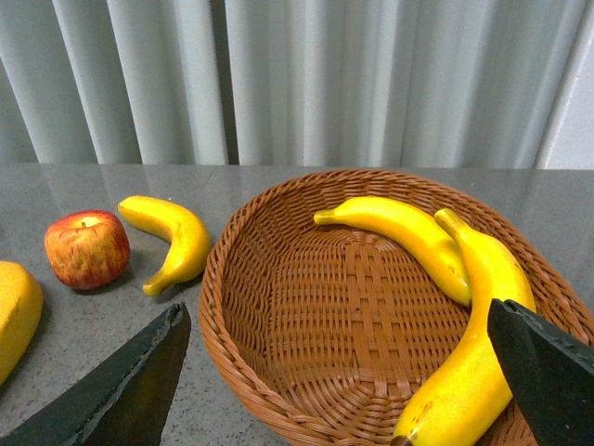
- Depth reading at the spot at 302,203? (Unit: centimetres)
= 40.8
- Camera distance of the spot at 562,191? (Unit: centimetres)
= 53.5
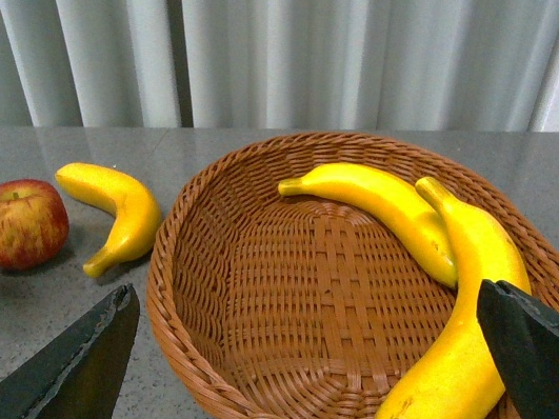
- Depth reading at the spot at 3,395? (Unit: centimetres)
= 6.5
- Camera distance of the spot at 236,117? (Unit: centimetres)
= 66.9
